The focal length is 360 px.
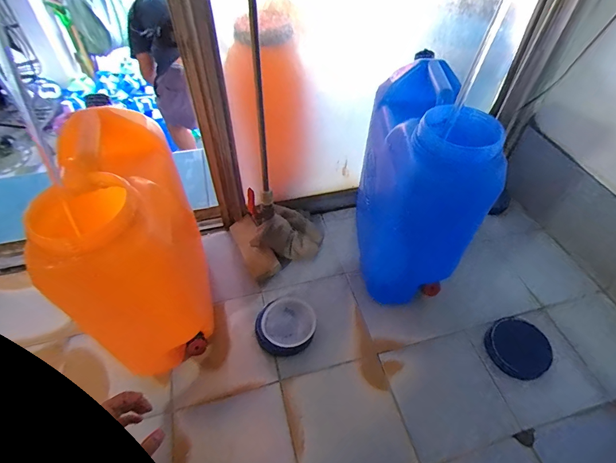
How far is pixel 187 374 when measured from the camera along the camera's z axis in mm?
688

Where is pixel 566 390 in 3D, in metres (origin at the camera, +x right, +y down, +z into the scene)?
(0.493, 0.304, 0.677)

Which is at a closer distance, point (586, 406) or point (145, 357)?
point (145, 357)

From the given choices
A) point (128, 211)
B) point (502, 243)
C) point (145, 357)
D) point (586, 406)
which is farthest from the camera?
point (502, 243)

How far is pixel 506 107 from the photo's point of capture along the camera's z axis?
3.020 ft

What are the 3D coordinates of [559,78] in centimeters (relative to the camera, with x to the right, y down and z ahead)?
(57.7, -35.0, 81.5)

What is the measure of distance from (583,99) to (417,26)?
414 mm

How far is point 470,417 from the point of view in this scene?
0.659 metres

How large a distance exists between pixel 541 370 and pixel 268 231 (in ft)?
2.064

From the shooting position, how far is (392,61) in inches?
29.40

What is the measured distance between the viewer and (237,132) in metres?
0.722

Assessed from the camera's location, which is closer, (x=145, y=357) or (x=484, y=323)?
(x=145, y=357)

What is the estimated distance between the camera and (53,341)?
72.1 centimetres

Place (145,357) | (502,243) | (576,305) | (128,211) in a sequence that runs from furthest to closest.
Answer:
(502,243) → (576,305) → (145,357) → (128,211)

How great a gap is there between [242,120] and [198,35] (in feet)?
0.534

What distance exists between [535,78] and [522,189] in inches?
11.31

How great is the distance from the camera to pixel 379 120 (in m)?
0.677

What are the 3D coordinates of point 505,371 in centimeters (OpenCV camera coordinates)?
(39.1, 27.8, 70.4)

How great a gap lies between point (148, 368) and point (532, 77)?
105.8cm

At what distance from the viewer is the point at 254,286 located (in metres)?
0.819

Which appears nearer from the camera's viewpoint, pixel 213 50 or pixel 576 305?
pixel 213 50

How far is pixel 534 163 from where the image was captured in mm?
935

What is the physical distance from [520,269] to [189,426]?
81.4cm
